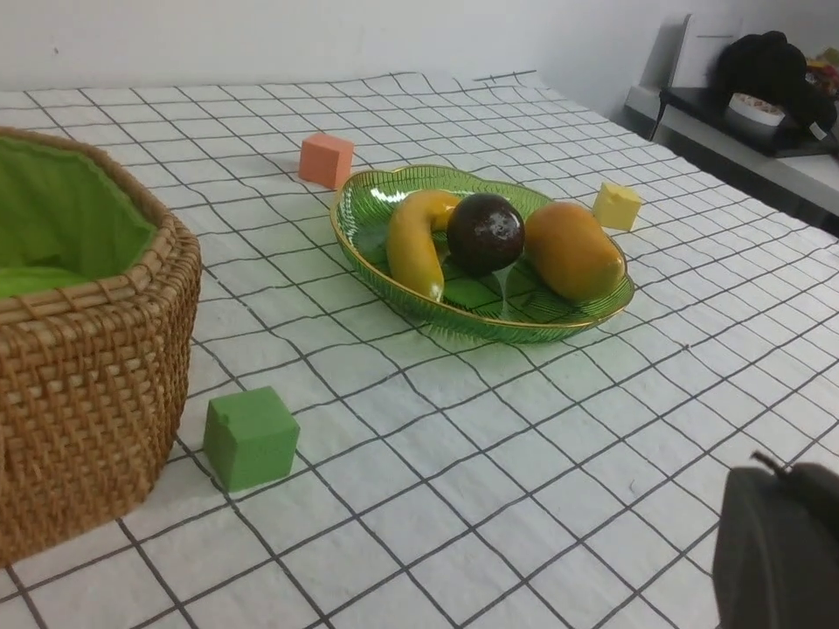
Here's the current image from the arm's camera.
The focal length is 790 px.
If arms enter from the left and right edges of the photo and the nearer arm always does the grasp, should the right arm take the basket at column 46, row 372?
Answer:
no
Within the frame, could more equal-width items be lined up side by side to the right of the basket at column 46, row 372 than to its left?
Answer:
yes
